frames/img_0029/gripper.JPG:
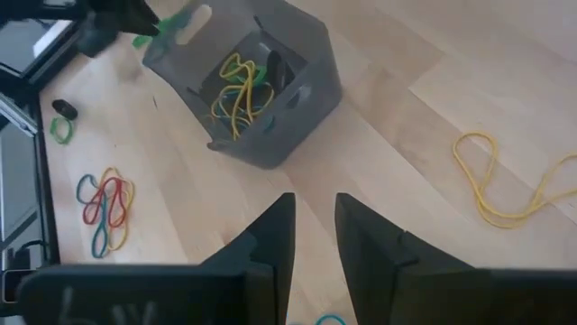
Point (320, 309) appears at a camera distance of 0.240 m.
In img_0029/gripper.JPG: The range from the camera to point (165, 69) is 0.340 m.
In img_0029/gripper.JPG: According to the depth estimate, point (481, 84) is 0.246 m from the camera.
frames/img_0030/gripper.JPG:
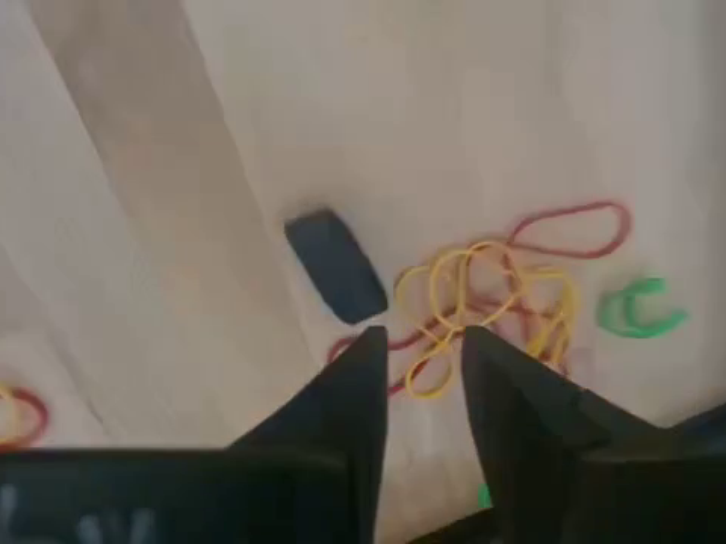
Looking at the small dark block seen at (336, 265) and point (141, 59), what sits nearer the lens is point (141, 59).
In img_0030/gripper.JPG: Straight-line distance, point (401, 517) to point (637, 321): 0.166 m.
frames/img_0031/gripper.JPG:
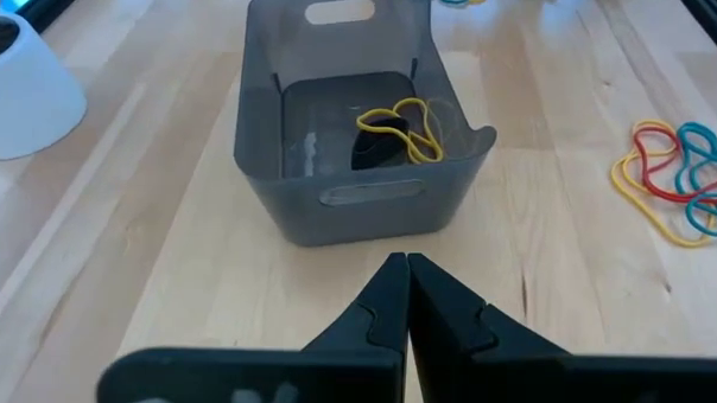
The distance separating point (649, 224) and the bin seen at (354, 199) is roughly 0.205 m.
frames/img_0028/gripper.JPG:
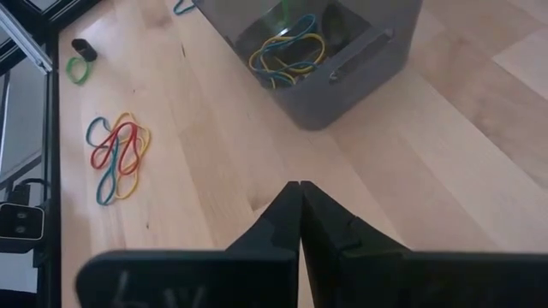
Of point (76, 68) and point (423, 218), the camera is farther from point (76, 68).
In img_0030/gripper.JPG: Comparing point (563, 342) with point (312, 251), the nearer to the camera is point (312, 251).
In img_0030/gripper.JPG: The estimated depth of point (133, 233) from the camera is 0.187 m.
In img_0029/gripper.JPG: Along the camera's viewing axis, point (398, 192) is 0.246 m out.
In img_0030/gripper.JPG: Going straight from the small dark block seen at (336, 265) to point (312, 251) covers 0.012 m.
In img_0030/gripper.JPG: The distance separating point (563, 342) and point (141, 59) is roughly 0.228 m.
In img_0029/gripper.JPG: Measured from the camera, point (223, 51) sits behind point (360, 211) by 0.293 m.
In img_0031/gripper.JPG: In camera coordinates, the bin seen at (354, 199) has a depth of 0.216 m.
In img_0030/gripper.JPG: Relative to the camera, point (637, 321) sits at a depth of 0.261 m.
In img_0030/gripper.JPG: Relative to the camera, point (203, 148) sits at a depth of 0.184 m.
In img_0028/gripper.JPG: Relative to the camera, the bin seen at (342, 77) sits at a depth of 0.207 m.
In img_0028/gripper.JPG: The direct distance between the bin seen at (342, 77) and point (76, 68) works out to 0.477 m.
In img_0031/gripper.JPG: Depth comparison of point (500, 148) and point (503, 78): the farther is point (503, 78).
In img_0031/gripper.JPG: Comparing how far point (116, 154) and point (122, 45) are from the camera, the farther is point (122, 45).
